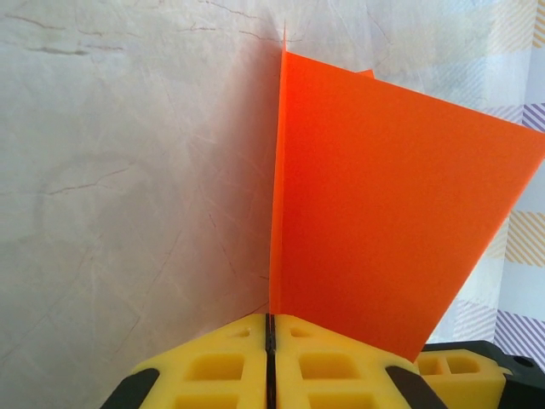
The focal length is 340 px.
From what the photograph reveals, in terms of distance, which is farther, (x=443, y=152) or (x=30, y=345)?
(x=443, y=152)

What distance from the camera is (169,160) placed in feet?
0.280

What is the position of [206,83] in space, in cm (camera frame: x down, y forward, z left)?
(-3.3, 9.1, 1.7)

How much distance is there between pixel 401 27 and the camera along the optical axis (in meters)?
0.172

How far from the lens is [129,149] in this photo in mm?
78

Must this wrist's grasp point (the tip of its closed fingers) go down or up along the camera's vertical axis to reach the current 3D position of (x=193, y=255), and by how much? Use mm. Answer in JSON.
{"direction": "up", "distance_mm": 21}

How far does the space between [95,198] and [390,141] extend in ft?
0.268

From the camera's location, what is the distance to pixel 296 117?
104 millimetres

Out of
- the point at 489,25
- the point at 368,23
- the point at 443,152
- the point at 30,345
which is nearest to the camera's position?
the point at 30,345

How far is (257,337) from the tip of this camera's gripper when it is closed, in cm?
1.9

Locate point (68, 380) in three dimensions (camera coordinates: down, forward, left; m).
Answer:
(0.039, 0.073, 0.044)

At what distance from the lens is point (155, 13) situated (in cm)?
7.8

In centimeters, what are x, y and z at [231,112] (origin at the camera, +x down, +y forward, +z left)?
(-2.7, 9.8, 1.1)

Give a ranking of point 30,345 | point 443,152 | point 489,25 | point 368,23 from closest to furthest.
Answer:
point 30,345, point 443,152, point 368,23, point 489,25

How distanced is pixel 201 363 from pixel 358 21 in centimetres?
14.3

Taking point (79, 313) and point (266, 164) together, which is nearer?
point (79, 313)

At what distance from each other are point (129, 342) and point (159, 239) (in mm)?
26

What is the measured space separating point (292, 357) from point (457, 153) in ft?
0.246

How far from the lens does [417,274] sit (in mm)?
106

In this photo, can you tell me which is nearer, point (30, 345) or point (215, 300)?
point (30, 345)

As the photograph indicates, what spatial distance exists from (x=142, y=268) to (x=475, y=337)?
476 mm

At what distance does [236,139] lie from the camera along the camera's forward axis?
101 millimetres

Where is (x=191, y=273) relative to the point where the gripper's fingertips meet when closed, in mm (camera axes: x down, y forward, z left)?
(-16, 1, 22)

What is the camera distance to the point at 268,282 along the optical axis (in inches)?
4.67

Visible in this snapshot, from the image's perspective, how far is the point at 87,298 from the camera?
75 mm

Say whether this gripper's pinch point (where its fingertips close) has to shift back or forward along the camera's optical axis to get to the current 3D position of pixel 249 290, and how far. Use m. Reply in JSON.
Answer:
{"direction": "forward", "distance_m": 0.019}

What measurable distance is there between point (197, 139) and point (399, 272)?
7.5 centimetres
